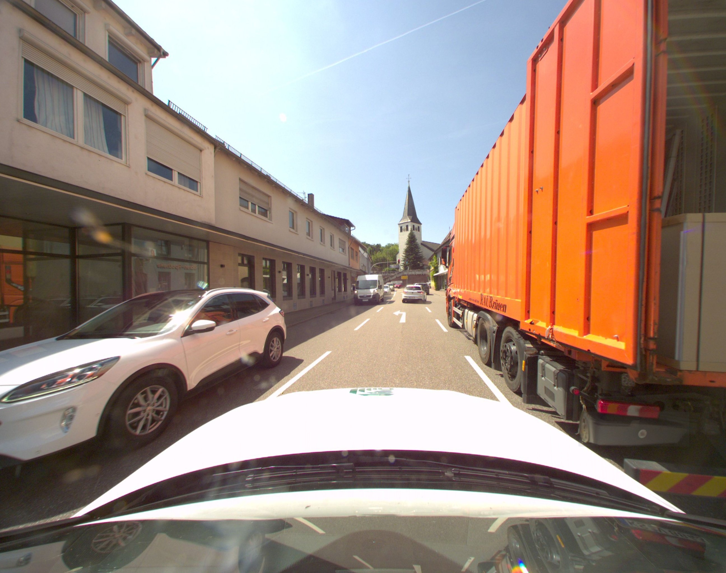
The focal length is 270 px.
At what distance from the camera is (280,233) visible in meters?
14.9

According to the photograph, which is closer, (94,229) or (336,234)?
(94,229)

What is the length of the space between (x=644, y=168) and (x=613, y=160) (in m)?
0.20

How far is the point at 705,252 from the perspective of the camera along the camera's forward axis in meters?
1.63

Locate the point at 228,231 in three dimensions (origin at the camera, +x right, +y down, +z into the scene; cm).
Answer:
(-559, -212, 1086)

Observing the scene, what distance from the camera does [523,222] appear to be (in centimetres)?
281

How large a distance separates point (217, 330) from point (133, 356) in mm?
1060

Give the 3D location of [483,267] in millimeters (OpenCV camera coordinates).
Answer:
(2229, -341, 5233)

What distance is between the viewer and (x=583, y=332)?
202 cm

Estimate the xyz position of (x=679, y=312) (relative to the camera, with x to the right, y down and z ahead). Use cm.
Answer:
(189, 17, 164)

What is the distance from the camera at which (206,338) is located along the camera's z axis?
12.1ft

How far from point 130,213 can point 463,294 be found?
27.4ft

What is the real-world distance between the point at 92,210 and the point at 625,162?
28.6 ft

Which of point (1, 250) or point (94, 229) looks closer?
point (1, 250)

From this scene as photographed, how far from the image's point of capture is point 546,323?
2.46 metres

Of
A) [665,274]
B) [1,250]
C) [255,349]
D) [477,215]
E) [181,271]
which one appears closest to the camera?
[665,274]

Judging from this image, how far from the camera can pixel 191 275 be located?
9.29m

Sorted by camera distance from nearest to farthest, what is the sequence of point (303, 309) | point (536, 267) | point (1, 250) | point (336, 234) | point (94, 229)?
point (536, 267) < point (1, 250) < point (94, 229) < point (303, 309) < point (336, 234)

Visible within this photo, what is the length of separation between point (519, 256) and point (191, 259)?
9.91 metres

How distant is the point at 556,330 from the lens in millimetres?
2263

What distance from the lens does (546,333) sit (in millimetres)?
2385

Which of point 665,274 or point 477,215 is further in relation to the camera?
point 477,215

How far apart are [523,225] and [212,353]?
13.7ft
